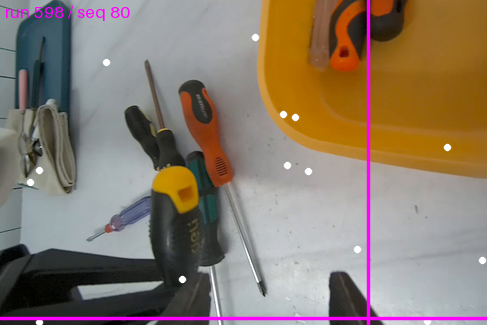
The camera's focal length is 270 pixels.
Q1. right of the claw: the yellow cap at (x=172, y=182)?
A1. nope

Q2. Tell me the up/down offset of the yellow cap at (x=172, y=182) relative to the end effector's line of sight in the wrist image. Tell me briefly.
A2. A correction of 0.8cm up.

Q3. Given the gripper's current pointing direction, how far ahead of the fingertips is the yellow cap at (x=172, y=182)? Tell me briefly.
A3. 4.6cm ahead.

